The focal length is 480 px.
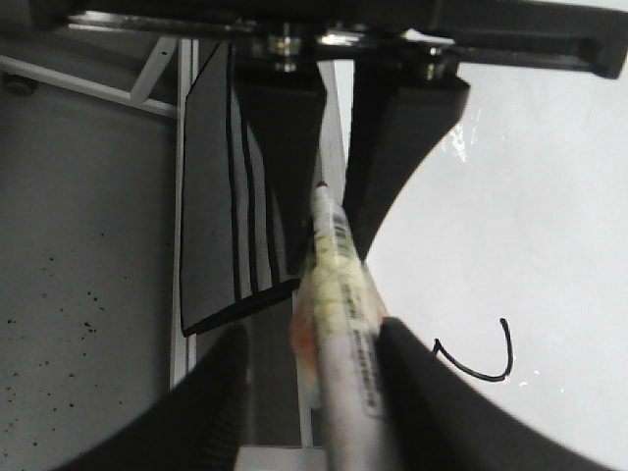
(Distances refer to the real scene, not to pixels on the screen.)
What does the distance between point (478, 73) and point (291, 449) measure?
34.3 cm

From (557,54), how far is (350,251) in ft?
0.234

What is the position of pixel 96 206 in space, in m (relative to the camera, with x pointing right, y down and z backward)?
(-0.497, -0.042, -1.084)

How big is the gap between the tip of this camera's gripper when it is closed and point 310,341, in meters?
0.004

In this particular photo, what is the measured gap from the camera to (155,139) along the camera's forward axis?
47.57 inches

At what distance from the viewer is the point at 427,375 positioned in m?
0.087

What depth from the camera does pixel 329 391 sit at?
0.312 feet

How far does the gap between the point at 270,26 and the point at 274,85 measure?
0.013 m

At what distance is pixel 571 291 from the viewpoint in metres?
0.291

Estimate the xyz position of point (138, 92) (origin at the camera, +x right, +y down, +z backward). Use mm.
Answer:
(-415, -306, -1120)

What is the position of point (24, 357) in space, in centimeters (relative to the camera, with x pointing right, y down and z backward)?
(-55.0, 24.8, -90.6)

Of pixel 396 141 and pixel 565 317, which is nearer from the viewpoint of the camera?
pixel 396 141

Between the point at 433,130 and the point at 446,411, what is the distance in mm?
75

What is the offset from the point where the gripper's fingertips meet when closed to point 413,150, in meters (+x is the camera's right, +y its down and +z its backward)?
(0.025, -0.052, -0.013)

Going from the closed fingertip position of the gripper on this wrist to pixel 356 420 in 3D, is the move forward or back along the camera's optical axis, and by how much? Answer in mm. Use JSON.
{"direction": "back", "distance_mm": 28}

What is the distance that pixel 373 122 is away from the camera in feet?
0.428

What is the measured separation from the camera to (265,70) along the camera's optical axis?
0.113 meters

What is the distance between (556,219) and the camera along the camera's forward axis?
307mm

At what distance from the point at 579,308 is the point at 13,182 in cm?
107.2

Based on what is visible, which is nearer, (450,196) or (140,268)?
(450,196)

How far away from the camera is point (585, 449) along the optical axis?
10.40 inches

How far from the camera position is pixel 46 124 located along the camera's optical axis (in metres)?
1.080

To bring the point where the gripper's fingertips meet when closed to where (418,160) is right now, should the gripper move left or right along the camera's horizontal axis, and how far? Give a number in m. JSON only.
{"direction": "right", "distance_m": 0.027}

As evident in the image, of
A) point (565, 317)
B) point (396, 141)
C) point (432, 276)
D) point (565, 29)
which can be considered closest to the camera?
point (565, 29)

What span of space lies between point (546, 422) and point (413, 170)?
21.5 cm

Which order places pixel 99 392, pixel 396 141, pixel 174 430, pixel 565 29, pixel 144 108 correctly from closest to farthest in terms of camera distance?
pixel 174 430 → pixel 565 29 → pixel 396 141 → pixel 99 392 → pixel 144 108

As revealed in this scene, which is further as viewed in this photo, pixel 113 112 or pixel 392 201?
pixel 113 112
